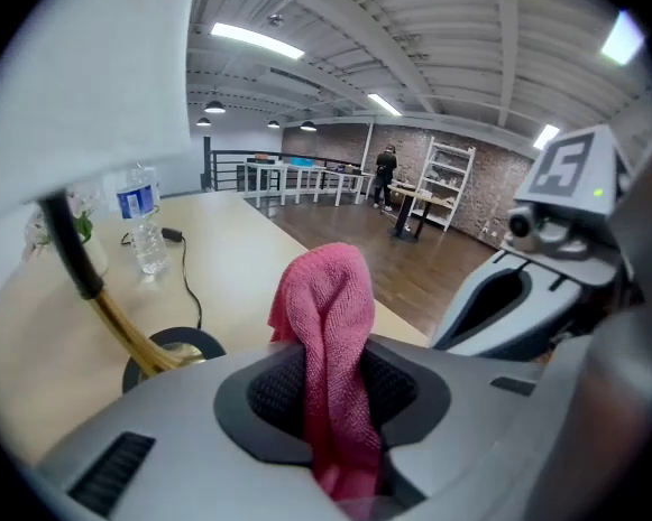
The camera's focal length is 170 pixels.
(1) How far is the point at <237, 176> from me, looking through this camera? Answer in a sentence.
Solution: The point at <237, 176> lies at roughly 309 centimeters from the camera.
(2) Pick the farther one: the point at <207, 133> or the point at <283, 353>. Answer in a sentence.
Solution: In this photo, of the point at <207, 133> and the point at <283, 353>, the more distant one is the point at <207, 133>.
(3) Distance, the point at <398, 252> to the point at <268, 229>? Answer in a sentence.
Solution: The vector from the point at <398, 252> to the point at <268, 229> has a length of 201 centimeters.
(4) Let me know how far beyond the point at <383, 357> the point at <398, 252> sits along the viewing direction. Answer in a sentence.
Solution: How much farther the point at <398, 252> is than the point at <383, 357> from the camera: 206 centimeters.
(5) the point at <268, 229> or the point at <422, 205> nearer to camera
Answer in a sentence.
Solution: Out of the point at <268, 229> and the point at <422, 205>, closest to the camera is the point at <268, 229>.
(6) The point at <422, 205> is how far from the point at <383, 357>? Answer in a sentence.
Solution: A straight line from the point at <383, 357> to the point at <422, 205> would be 441 centimeters long.
